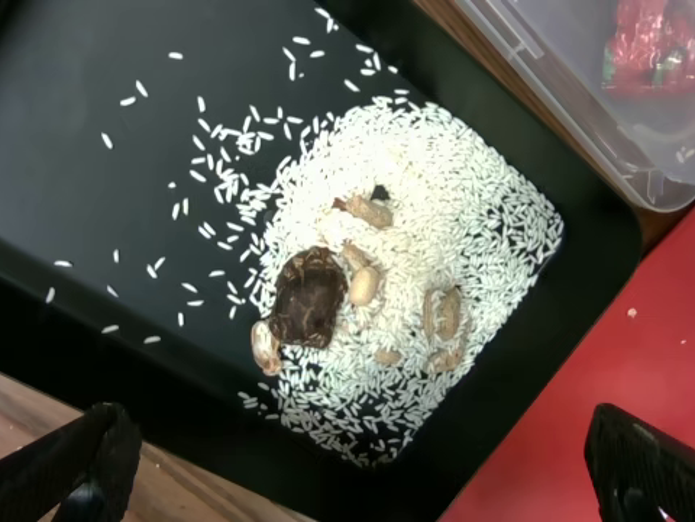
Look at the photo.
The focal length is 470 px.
Along its own axes, the gripper should go toward the black tray seen at column 9, row 181 by 0.14 m left and 0.02 m up.
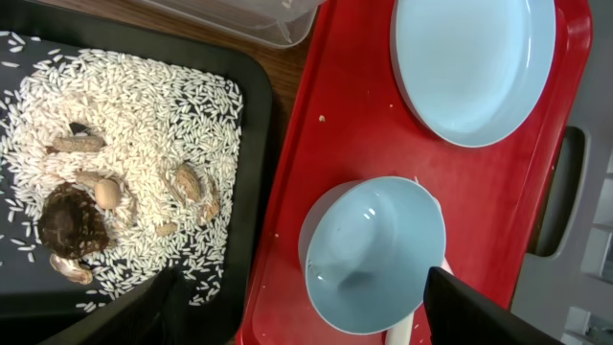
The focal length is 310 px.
Along its own axes, the gripper should go toward the black tray seen at column 39, row 310 by 0.16 m left and 0.09 m down.
